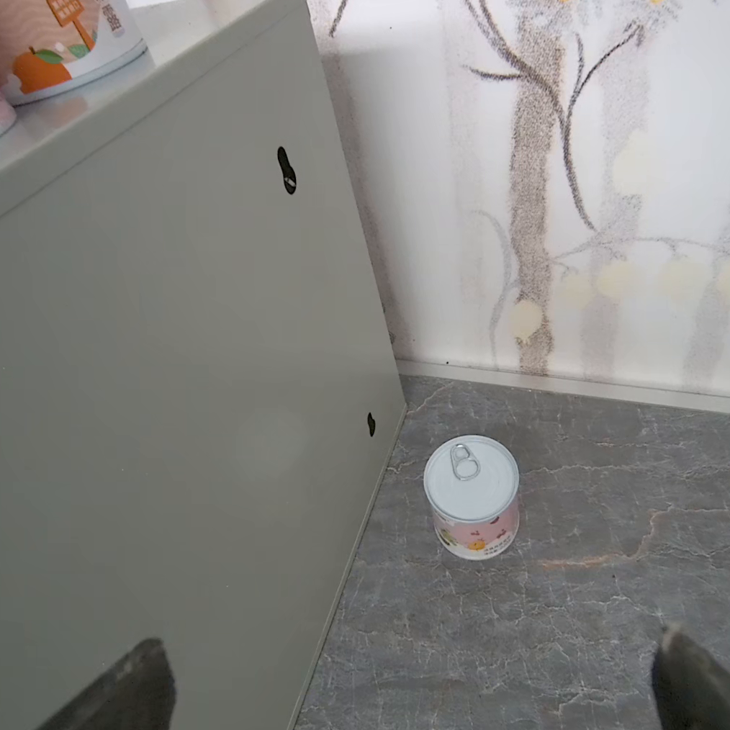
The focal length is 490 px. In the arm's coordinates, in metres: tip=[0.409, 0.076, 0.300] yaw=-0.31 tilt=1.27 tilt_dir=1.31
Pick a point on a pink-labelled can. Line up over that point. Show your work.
Pink-labelled can: pixel (473, 499)
Going straight down, the gripper lands: below the picture
Offset right in the picture ~ 0.014 m
Offset up in the picture ~ 0.181 m
Picture right, in the arm's axes = (cos(yaw), sin(yaw)) = (cos(-0.31), sin(-0.31)) = (0.952, -0.305)
Picture up, in the arm's axes = (-sin(yaw), cos(yaw)) = (0.305, 0.952)
Move = offset right * picture right + offset up * picture up = 0.014 * (0.952, -0.305) + 0.181 * (0.305, 0.952) = (0.069, 0.168) m
New position = tip + move = (0.409, 0.076) + (0.069, 0.168) = (0.478, 0.244) m
Length of the move = sqrt(0.069**2 + 0.168**2) = 0.182 m
Lined up to begin with (within 0.02 m)? 0.182 >= 0.02, so no
